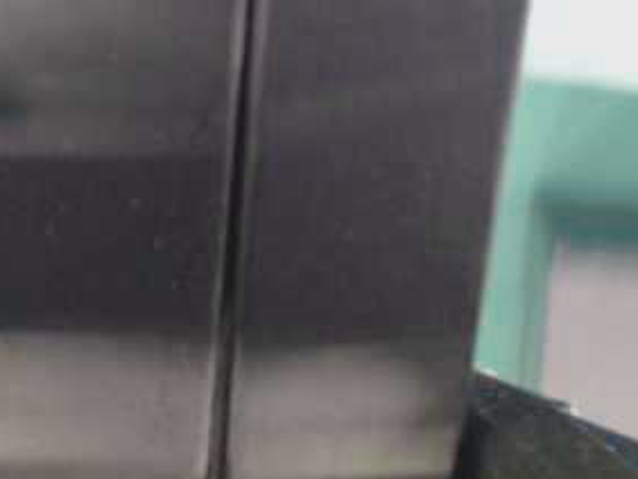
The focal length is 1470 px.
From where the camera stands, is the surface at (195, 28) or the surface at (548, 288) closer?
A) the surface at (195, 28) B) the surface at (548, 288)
A
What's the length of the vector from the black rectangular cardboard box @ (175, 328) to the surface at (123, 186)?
13 mm
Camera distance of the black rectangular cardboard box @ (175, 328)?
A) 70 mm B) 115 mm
B
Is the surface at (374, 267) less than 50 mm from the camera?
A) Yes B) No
B
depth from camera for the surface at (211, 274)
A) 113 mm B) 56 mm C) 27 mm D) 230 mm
A
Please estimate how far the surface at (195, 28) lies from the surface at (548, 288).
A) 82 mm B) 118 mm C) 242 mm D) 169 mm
C
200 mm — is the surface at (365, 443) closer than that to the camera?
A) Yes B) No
A
